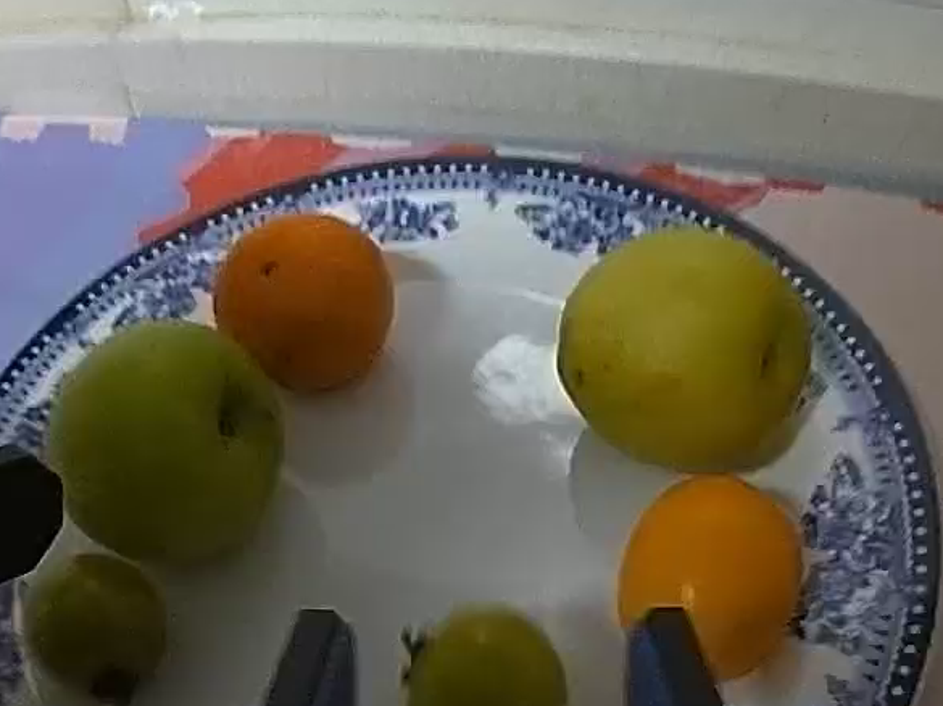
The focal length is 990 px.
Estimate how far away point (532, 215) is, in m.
0.25
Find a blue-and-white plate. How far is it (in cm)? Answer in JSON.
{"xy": [880, 550], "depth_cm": 17.3}
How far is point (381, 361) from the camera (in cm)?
23.2
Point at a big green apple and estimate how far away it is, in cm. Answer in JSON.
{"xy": [165, 440], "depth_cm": 17.3}
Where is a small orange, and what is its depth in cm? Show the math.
Pixel: (711, 571)
Edges: (632, 526), (797, 615)
Apparent size = sqrt((797 - 632)**2 + (615 - 526)**2) = 187 px
True size ~ 3.2 cm
Distance = focal length * true size / apparent size = 990 * 3.2 / 187 = 16.9 cm
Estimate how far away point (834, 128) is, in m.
0.24
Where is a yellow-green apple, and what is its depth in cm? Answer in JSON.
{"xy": [681, 345], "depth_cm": 17.7}
